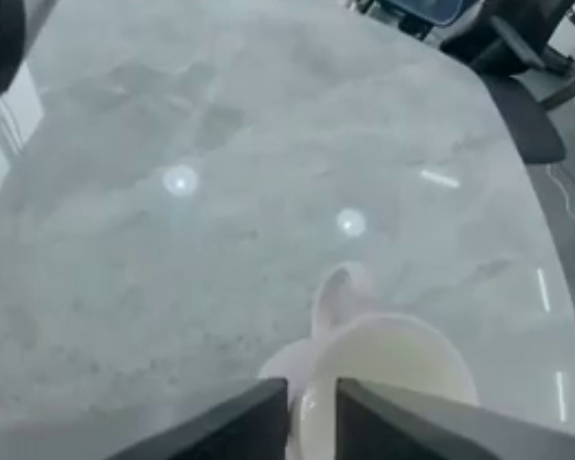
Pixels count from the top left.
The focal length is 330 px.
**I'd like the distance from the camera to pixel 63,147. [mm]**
218 millimeters

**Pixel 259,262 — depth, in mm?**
223 millimeters

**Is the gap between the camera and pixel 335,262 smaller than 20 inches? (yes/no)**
yes

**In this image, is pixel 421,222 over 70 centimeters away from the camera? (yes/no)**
no

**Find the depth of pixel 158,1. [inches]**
13 inches

